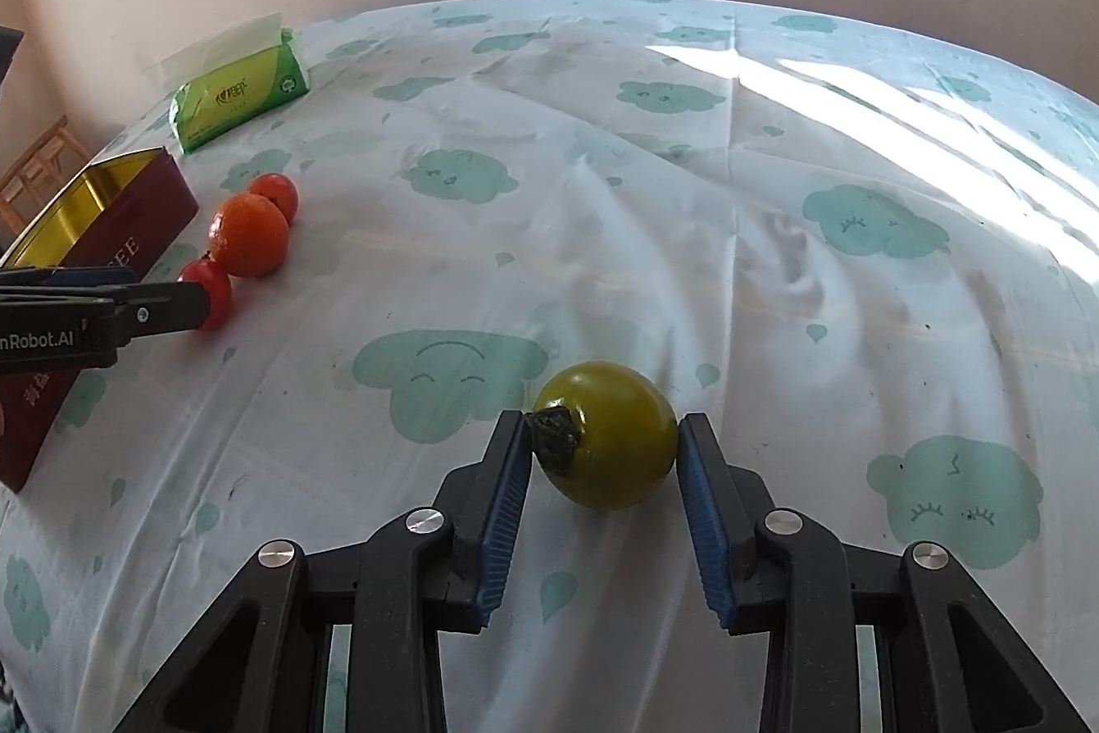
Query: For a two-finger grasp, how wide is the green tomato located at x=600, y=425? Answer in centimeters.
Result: 3.5 cm
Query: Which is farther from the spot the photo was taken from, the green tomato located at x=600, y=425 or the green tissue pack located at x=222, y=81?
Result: The green tissue pack
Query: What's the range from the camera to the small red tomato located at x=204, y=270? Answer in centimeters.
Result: 17.0 cm
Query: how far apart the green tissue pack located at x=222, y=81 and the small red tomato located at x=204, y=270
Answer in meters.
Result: 0.267 m
